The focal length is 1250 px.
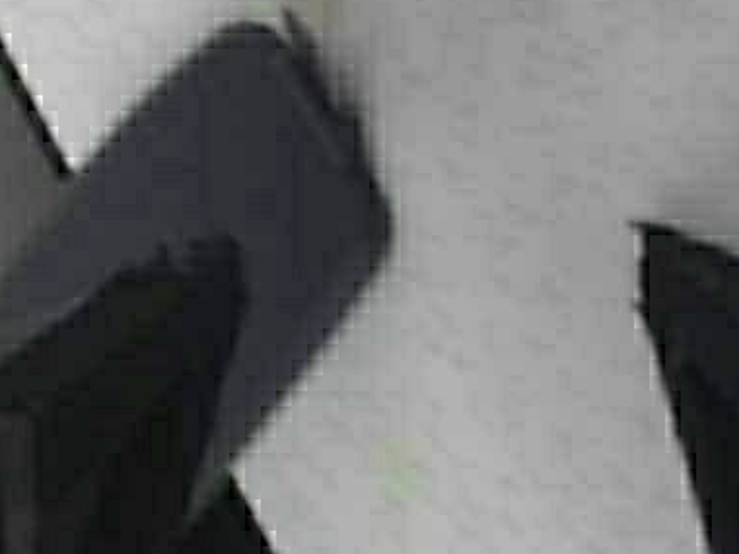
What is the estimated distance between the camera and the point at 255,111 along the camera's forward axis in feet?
0.686

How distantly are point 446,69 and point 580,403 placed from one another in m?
0.053

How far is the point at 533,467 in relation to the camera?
0.634 ft

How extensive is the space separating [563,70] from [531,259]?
30 mm

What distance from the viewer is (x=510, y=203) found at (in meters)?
0.183

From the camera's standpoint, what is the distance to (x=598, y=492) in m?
0.183

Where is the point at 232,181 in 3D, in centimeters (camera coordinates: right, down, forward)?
(-2.3, -1.6, 21.3)

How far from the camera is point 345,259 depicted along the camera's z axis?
0.201 metres

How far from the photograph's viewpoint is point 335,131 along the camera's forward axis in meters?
0.204

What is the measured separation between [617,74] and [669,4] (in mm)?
13

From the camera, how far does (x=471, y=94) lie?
7.21 inches

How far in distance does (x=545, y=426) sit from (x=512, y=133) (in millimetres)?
45

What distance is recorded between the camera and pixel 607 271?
170 mm

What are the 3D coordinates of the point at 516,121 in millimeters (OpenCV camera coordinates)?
(21, -22, 177)

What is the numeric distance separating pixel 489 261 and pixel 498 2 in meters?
0.040

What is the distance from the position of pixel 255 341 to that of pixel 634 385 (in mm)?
71

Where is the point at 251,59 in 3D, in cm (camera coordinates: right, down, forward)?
(-2.0, -3.7, 21.1)

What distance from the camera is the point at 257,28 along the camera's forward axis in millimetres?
215
